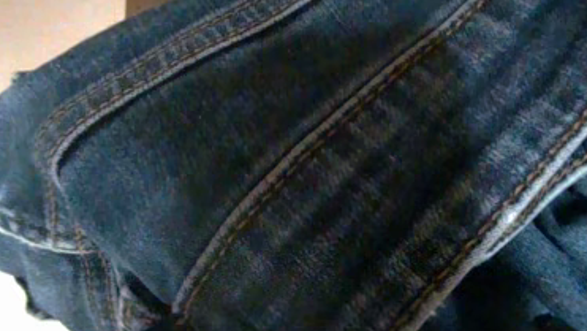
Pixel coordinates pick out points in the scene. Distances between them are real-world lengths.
the spot at (326, 244) ↔ the spot at (193, 201) distance:
3cm
the spot at (390, 322) ↔ the spot at (348, 102) distance:
4cm
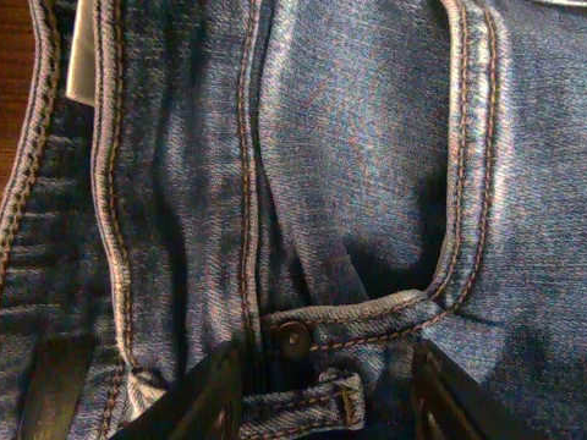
the spot at (219, 407) ↔ the spot at (462, 388) distance:
5cm
the spot at (215, 411) ↔ the spot at (201, 399) distance:
1cm
